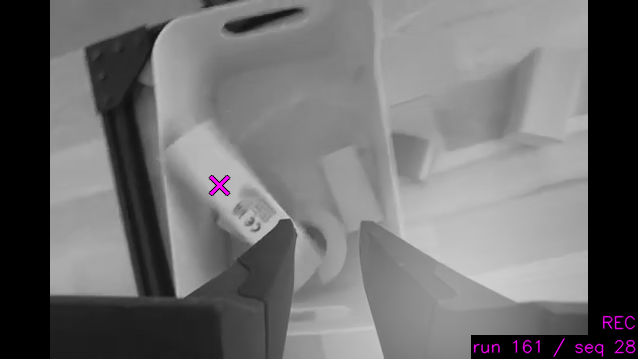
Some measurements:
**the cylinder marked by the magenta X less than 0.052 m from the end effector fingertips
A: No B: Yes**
A: No

